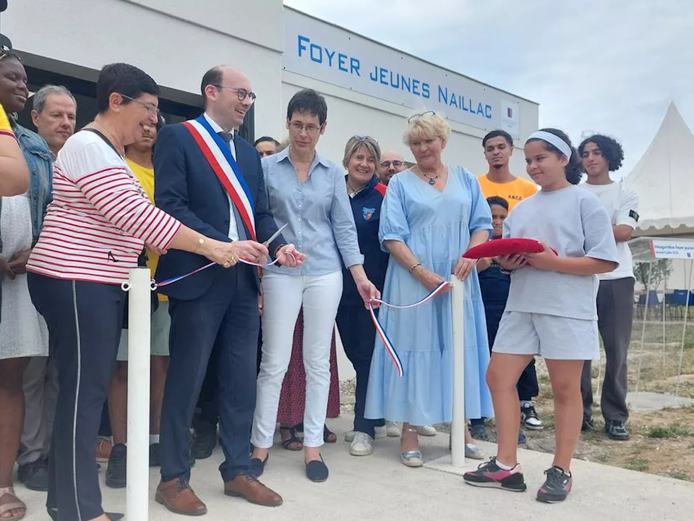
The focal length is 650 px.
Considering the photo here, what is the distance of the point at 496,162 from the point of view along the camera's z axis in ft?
15.8

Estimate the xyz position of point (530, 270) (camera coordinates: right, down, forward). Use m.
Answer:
(0.92, 0.05, 3.29)

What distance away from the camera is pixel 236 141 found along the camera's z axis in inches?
126

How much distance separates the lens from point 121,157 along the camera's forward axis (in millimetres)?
2573

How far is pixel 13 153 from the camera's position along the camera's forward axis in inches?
87.3

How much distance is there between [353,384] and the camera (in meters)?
6.89

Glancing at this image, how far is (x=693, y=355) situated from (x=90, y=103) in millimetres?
8863

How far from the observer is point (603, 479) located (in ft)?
11.3

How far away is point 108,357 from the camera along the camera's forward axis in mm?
2469

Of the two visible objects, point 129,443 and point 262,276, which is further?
point 262,276

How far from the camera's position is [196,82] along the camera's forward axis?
5254 mm

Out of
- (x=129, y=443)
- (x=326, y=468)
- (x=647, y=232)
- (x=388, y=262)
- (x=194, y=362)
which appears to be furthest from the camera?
(x=647, y=232)

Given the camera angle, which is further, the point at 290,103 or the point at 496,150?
the point at 496,150

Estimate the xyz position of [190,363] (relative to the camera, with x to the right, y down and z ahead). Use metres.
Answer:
(-0.69, 0.45, 2.84)

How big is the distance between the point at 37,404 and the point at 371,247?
85.8 inches

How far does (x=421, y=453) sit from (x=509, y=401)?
835 millimetres

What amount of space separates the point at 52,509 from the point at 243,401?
0.93 metres

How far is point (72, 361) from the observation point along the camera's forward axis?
2390mm

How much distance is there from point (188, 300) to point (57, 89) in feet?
4.87

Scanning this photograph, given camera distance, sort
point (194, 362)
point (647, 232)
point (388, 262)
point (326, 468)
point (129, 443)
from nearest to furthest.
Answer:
point (129, 443) < point (194, 362) < point (326, 468) < point (388, 262) < point (647, 232)

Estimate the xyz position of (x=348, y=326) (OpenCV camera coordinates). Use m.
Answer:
(0.01, 0.44, 4.34)

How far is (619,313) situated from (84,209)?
3708mm

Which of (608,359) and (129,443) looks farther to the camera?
(608,359)
